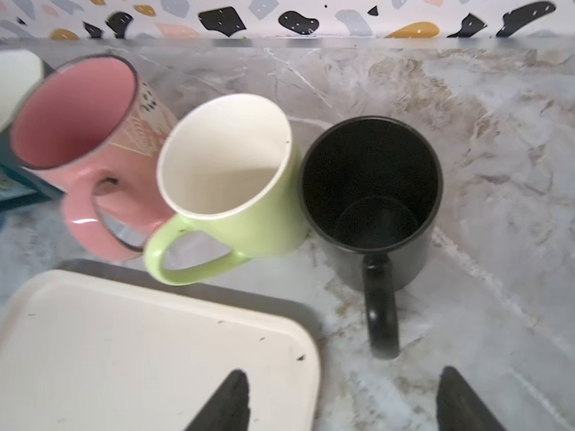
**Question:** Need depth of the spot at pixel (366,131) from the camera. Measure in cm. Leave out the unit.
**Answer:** 19.7

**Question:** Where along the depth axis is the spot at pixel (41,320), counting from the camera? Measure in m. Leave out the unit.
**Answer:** 0.319

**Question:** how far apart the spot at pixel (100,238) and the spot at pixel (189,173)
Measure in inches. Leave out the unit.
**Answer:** 2.3

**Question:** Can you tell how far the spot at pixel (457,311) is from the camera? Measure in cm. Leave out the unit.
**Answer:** 22.4

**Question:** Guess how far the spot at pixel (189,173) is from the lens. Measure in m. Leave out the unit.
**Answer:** 0.225

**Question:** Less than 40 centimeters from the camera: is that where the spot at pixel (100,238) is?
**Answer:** yes

